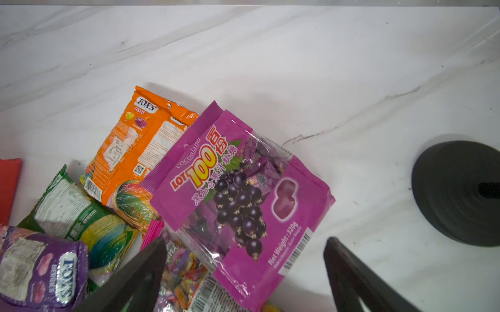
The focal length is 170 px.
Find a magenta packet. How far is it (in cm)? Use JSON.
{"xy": [243, 204], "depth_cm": 17.7}
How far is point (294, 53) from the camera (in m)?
0.276
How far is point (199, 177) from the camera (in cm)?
19.8
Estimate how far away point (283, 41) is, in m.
0.282
